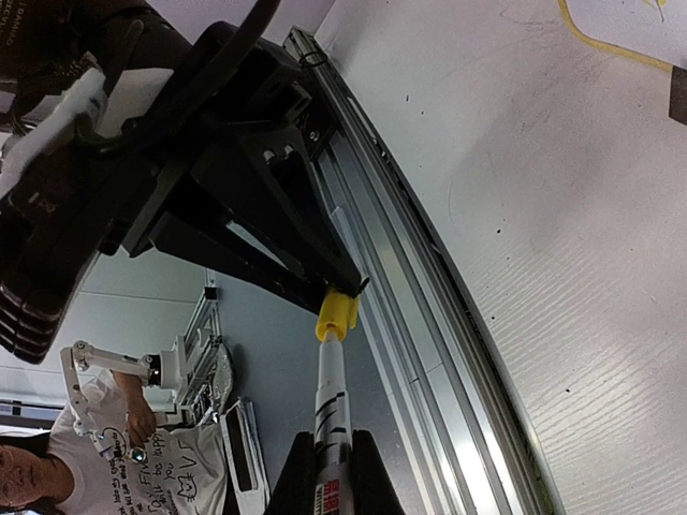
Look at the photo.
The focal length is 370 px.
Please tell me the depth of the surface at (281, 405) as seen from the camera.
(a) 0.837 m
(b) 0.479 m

(b) 0.479 m

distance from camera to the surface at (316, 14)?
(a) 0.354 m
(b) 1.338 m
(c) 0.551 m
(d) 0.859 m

(c) 0.551 m

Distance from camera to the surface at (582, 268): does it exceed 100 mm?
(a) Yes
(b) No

(a) Yes

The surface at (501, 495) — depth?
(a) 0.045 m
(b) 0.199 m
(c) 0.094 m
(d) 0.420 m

(b) 0.199 m

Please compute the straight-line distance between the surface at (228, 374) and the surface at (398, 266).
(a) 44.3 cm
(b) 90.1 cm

(a) 44.3 cm

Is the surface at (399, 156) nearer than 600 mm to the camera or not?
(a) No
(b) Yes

(b) Yes

